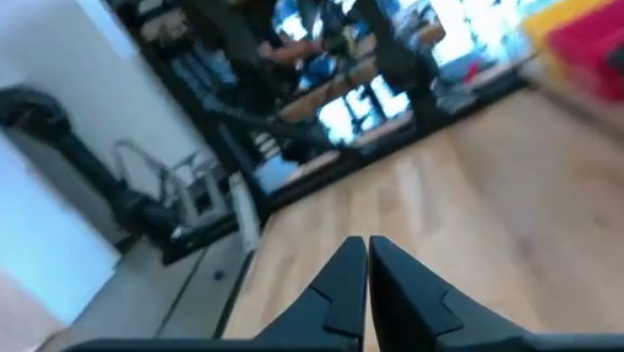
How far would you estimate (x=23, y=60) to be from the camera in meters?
3.35

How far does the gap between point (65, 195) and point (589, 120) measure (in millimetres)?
3899

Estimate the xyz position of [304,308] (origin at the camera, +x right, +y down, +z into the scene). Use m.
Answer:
(-0.001, 0.022, 0.067)

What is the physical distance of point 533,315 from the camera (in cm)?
30.4

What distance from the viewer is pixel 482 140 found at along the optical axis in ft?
2.01

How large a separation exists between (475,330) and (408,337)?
0.01 metres

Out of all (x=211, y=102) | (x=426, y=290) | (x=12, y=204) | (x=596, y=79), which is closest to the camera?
(x=426, y=290)

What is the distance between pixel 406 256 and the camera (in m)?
0.09

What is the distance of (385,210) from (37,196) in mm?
3655

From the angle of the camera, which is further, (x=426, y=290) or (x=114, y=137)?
(x=114, y=137)

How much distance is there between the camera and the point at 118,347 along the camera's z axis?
36mm

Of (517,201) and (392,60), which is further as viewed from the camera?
(392,60)

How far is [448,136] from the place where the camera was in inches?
27.49

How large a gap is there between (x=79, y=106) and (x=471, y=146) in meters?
3.66

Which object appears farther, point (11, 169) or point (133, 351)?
point (11, 169)

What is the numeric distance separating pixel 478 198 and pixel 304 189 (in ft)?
1.30

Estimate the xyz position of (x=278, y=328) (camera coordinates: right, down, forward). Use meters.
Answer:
(-0.005, 0.024, 0.061)

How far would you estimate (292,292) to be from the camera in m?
0.54

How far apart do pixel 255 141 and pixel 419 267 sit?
741mm

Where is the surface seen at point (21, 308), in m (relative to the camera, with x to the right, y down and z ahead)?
(-2.244, 1.029, 3.165)

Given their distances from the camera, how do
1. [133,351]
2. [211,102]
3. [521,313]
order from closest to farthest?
1. [133,351]
2. [521,313]
3. [211,102]

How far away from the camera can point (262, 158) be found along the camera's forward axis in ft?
2.80

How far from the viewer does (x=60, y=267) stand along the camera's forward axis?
335.8 cm
